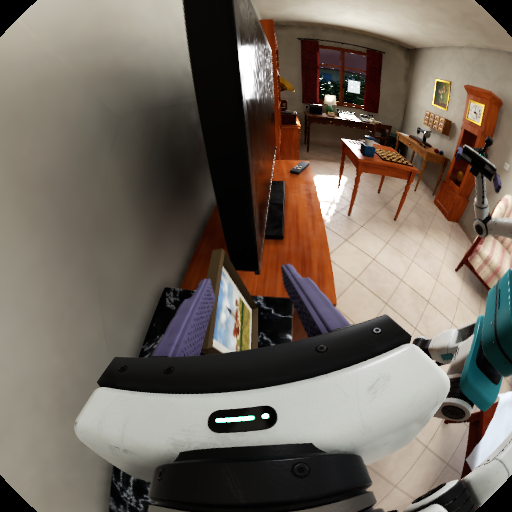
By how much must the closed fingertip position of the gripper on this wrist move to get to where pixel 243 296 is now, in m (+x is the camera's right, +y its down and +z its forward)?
(-0.015, 0.050, 0.174)

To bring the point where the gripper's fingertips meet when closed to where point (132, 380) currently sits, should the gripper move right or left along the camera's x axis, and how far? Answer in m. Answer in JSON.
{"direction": "left", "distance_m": 0.040}

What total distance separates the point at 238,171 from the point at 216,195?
2.20 inches

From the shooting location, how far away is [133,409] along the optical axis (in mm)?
44

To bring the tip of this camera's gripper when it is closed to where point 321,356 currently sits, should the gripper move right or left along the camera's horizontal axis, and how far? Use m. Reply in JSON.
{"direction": "right", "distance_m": 0.031}

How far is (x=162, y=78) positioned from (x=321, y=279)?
701 millimetres

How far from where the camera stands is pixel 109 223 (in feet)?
0.966

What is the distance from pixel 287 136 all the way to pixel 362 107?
8.425ft

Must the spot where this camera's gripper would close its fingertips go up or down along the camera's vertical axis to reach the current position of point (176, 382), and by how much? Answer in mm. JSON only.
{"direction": "down", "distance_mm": 18}

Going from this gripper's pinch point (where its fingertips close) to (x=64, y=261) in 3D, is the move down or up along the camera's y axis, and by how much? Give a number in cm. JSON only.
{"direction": "up", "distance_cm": 1.9}

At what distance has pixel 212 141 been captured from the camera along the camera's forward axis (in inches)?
9.20

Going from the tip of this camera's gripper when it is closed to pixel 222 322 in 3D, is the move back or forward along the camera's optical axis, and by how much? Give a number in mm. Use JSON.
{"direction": "forward", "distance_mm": 61}

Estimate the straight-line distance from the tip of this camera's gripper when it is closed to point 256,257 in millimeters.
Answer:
194

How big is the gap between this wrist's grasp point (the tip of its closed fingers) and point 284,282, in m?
0.038

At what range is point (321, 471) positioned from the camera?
0.073ft

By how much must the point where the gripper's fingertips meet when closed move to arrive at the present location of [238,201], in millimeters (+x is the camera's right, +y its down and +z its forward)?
(-18, -111, 97)

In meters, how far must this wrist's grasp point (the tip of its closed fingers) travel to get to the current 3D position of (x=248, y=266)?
0.213

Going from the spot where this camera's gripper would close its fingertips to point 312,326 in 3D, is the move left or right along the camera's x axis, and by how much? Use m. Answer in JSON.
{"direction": "right", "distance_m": 0.041}

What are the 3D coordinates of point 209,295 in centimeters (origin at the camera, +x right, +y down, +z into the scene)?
(-4.4, 3.7, 18.5)

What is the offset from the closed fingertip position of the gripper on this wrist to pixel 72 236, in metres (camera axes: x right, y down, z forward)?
(-0.265, -0.056, 0.008)
